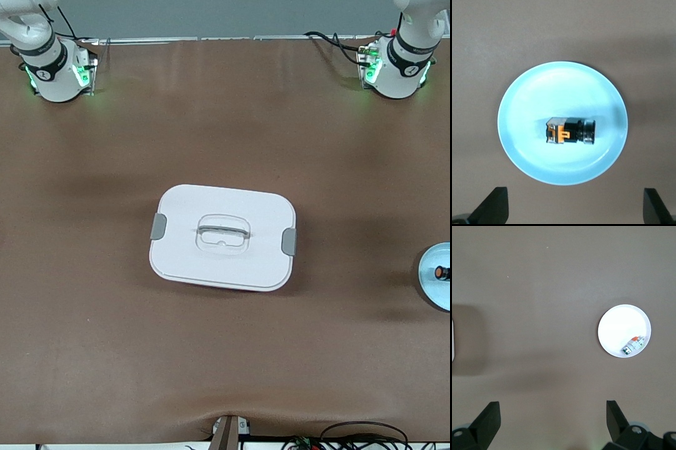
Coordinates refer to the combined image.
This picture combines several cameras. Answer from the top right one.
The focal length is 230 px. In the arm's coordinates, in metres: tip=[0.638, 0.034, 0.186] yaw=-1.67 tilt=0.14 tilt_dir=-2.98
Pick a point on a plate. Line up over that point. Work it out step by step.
Plate: pixel (525, 147)
Going straight down, the gripper lands at: (578, 134)
Offset right in the image ≈ -0.080 m
Offset up in the image ≈ -0.027 m
Image right, in the arm's axes = (cos(yaw), sin(yaw)) = (cos(-1.67), sin(-1.67)) = (-0.099, -0.995)
Image up, in the arm's axes = (-sin(yaw), cos(yaw)) = (0.995, -0.099)
Move = offset right × image right + offset up × image up = -0.080 × (-0.099, -0.995) + (-0.027) × (0.995, -0.099) = (-0.019, 0.082) m
New position = tip + move = (0.638, 0.034) + (-0.019, 0.082) = (0.619, 0.116) m
Length of the move = √((-0.019)² + 0.082²) = 0.084 m
Lined up before the move (within 0.02 m)? 0.084 ≥ 0.02, so no
